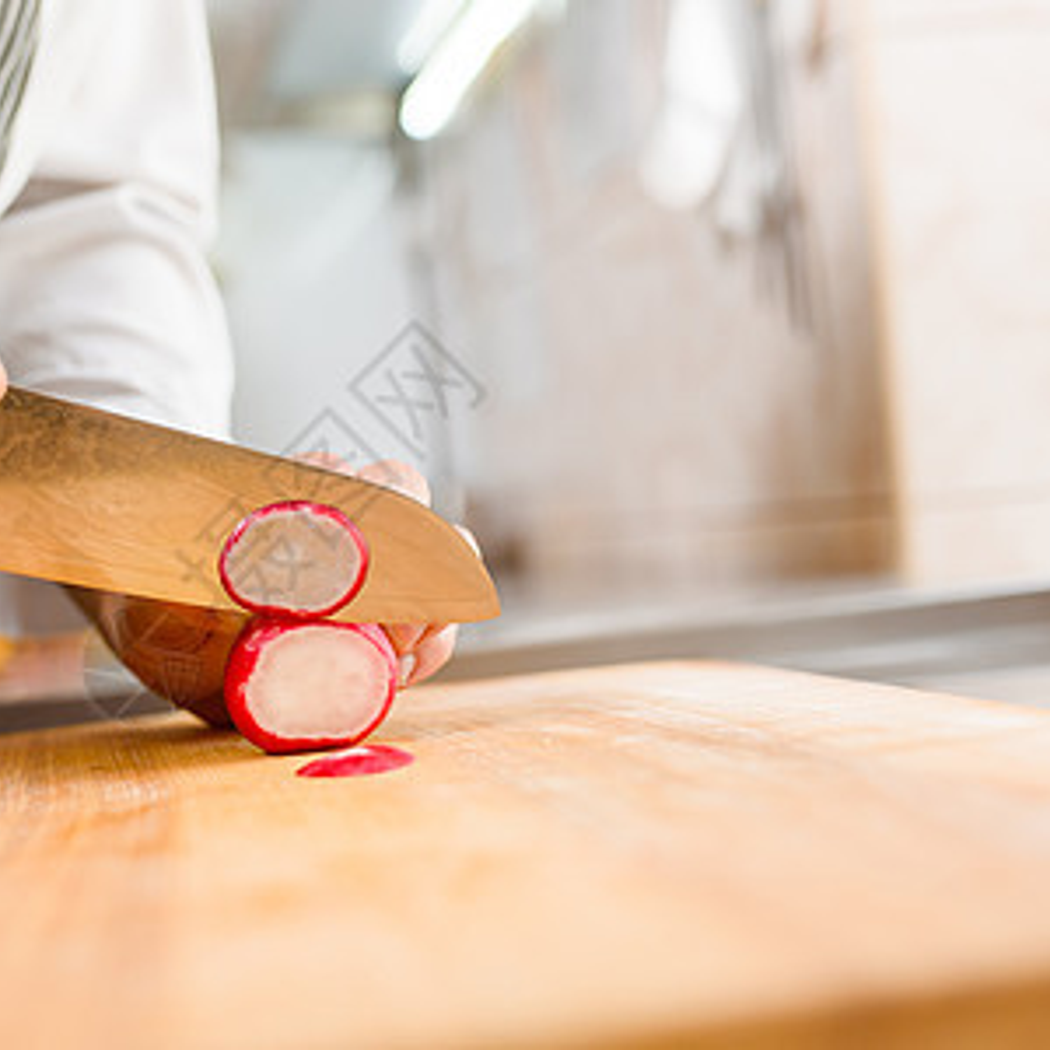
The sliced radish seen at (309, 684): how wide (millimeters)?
I'd say 35 millimeters.
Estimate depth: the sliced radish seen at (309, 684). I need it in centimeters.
I'd say 41.3 centimeters.
